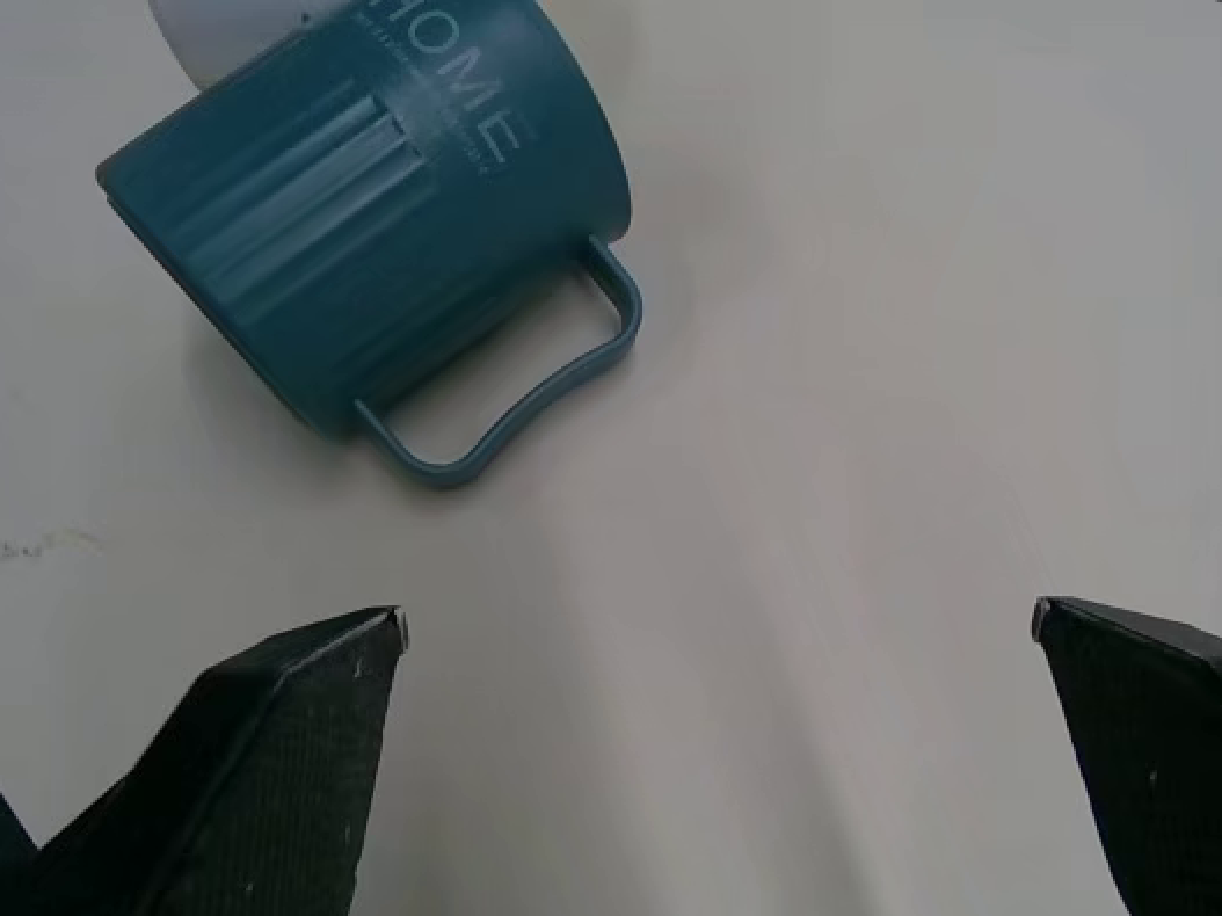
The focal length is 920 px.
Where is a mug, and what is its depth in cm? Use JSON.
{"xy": [358, 202], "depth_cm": 17.7}
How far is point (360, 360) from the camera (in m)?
0.19
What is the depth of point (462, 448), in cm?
21.2
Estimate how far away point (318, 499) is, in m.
0.21
